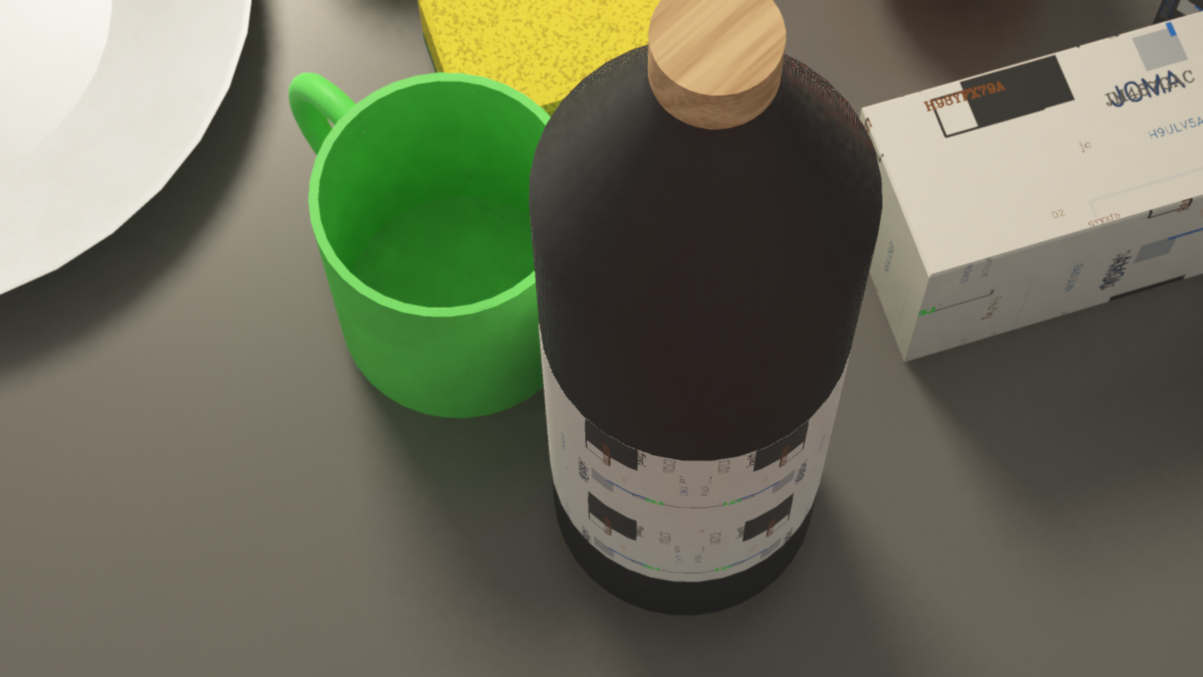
### Between the spot at pixel (435, 267) and the mug at (429, 235), what's the distance? Reply in plain English.
approx 1.2 centimeters

### How far is the bottle at (698, 302) from me, looking through this camera? Reply in plain English.
Approximately 56.8 centimeters.

### Depth comparison between the spot at pixel (766, 262) and the mug at (429, 235): which is farther? Reply in plain English.
I think the mug at (429, 235).

### Has the spot at pixel (198, 155) got more than 40 centimeters of space between it and the camera? Yes or no?
Yes.

### Report the point-to-point distance between the spot at pixel (1035, 64) and the bottle at (698, 302). Reply in plain English.
They're about 26.3 centimeters apart.

### What's the distance to the spot at pixel (435, 267) from the camera position? Reply in plain English.
I'd estimate 83.8 centimeters.

### distance from camera to the spot at pixel (508, 387)? Reply in plain English.
About 80.4 centimeters.

### What distance separates the spot at pixel (1035, 64) from the camera? Reply in plain English.
78.7 centimeters or so.

